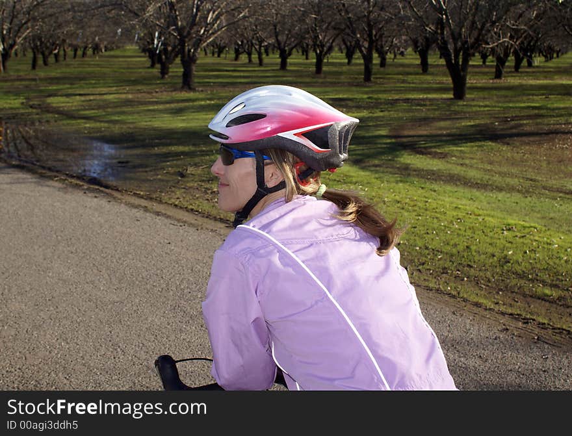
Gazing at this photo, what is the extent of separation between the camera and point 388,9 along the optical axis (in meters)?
34.7

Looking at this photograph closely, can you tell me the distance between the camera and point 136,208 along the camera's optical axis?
881 cm

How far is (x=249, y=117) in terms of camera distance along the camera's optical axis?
2.39m

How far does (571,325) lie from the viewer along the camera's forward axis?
521 centimetres

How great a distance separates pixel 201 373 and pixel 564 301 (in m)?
3.38

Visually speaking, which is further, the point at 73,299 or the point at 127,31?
the point at 127,31

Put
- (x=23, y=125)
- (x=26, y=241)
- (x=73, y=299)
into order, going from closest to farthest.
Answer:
(x=73, y=299)
(x=26, y=241)
(x=23, y=125)

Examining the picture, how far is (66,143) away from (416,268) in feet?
35.1

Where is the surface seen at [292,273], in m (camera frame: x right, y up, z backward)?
(0.02, -0.16, -1.82)

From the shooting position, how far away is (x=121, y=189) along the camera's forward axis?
1002 centimetres

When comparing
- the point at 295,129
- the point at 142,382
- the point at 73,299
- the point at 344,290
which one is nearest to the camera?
the point at 344,290

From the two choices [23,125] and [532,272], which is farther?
[23,125]

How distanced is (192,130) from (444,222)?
410 inches

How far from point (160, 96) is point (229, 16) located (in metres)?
8.38

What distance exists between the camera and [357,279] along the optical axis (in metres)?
1.86

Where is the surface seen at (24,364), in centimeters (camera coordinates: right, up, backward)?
(-190, -106, -458)

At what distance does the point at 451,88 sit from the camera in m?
33.4

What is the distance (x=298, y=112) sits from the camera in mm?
2387

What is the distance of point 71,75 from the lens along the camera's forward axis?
43.1 metres

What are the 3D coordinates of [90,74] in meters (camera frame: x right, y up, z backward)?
(-13.82, 10.16, -44.66)

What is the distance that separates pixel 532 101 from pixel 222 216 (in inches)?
846

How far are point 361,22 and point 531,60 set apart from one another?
19.7 meters

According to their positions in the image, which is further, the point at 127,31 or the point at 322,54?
the point at 322,54
